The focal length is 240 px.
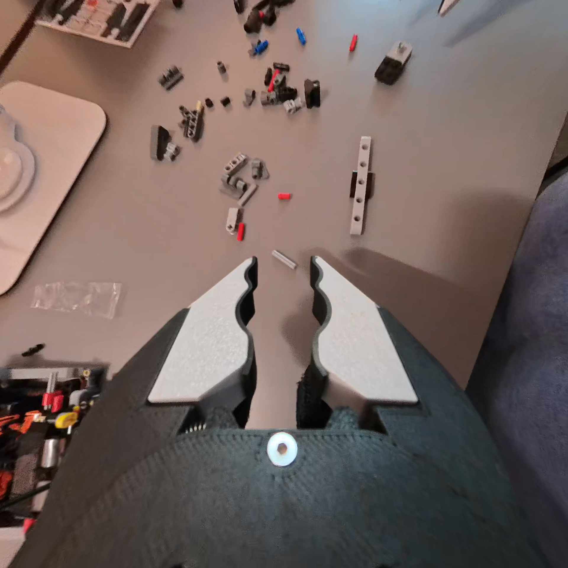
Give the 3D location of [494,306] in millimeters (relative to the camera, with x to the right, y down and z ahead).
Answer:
(151, 16, 170)

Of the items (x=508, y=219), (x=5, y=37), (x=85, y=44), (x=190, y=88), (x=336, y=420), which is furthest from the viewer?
(x=5, y=37)

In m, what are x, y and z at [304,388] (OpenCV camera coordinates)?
(0.015, 0.077, 0.177)

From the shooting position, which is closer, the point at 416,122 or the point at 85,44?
the point at 416,122

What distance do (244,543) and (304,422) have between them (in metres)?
0.149

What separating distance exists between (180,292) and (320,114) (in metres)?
0.206

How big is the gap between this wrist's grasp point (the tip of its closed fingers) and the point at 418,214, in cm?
12.1

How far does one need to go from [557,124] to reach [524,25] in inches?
3.96

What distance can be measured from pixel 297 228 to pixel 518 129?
19.3cm

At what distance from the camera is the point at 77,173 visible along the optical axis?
0.797 feet

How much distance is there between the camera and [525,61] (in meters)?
0.200

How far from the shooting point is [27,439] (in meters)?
0.159

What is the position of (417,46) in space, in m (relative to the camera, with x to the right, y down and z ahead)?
(0.122, -0.217, 0.218)

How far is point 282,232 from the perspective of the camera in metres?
0.204

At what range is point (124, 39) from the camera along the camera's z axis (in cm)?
27.3

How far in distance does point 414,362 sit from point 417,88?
253 millimetres

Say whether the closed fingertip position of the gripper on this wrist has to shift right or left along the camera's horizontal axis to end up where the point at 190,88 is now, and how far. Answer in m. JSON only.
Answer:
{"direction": "left", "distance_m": 0.096}

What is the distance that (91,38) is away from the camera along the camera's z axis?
0.281 meters

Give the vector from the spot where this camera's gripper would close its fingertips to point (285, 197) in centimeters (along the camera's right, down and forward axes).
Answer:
(0.1, -5.9, 5.3)

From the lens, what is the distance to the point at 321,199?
20.5cm

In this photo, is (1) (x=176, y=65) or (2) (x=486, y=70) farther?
(1) (x=176, y=65)

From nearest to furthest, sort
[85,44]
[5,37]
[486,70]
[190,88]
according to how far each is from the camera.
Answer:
1. [486,70]
2. [190,88]
3. [85,44]
4. [5,37]

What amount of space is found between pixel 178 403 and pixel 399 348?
0.067 meters

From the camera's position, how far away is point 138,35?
27.1cm

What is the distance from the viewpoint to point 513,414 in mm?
150

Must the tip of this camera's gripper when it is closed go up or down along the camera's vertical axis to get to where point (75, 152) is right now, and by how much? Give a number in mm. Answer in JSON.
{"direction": "up", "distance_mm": 122}

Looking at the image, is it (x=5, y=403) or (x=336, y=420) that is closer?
(x=336, y=420)
